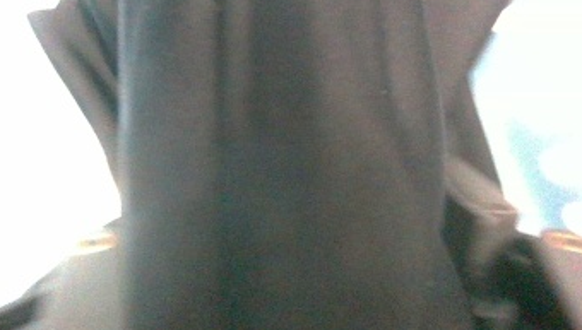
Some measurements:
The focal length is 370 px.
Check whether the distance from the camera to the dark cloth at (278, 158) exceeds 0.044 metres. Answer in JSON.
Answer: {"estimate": true}
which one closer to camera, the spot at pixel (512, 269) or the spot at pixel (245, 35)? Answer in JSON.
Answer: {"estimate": "spot at pixel (512, 269)"}
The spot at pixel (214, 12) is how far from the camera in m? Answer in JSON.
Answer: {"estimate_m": 0.101}
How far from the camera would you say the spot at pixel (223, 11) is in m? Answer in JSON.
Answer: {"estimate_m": 0.102}
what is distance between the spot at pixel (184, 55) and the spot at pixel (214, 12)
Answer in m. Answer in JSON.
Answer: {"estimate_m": 0.016}
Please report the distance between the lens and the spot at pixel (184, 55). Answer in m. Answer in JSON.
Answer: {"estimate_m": 0.095}
